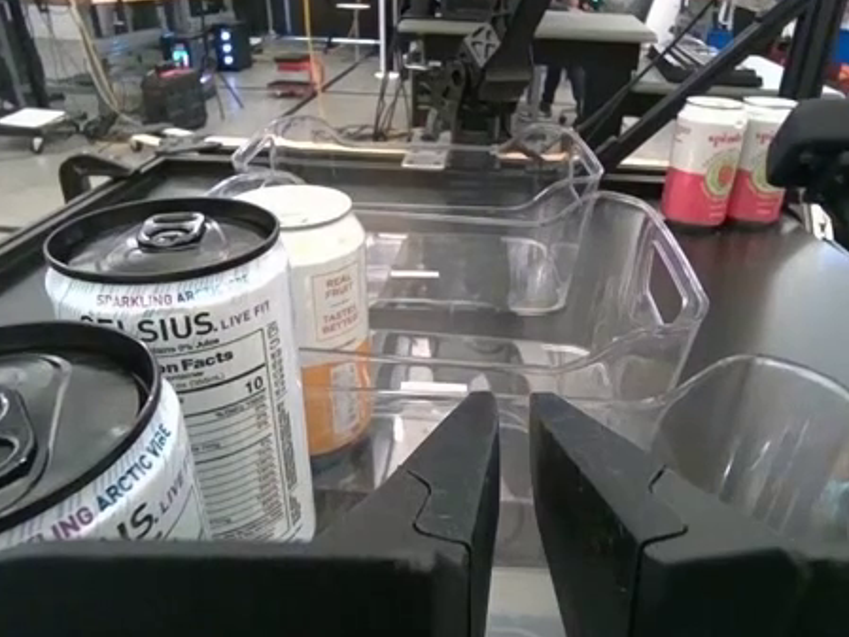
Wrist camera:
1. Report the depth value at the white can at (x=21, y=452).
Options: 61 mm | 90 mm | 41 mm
90 mm
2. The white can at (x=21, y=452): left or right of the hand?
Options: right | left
left
